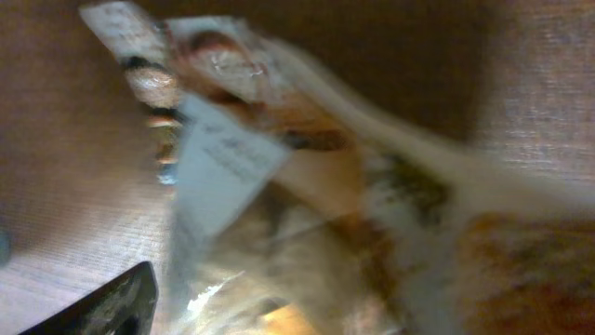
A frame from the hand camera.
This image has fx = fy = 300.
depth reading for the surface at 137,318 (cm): 6.7
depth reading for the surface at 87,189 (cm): 13.4
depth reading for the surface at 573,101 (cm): 7.4
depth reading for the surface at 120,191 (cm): 12.9
